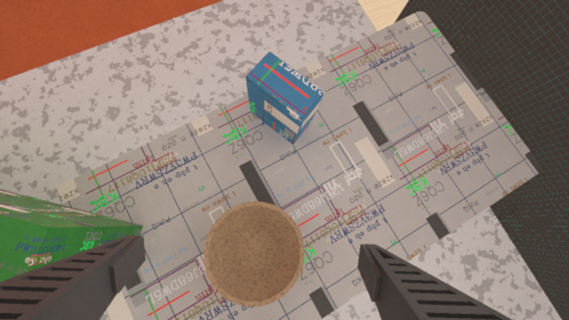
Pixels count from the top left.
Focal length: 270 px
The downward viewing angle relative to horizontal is 77 degrees.
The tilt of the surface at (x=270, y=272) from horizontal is 53 degrees.
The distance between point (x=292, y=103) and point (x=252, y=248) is 15 centimeters.
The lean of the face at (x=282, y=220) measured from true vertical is 28 degrees.
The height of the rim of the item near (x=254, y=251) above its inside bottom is 3 centimeters.
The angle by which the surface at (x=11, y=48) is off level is 90 degrees.
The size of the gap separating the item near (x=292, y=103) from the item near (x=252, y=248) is 7 centimeters.
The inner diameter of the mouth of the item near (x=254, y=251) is 8 centimeters.
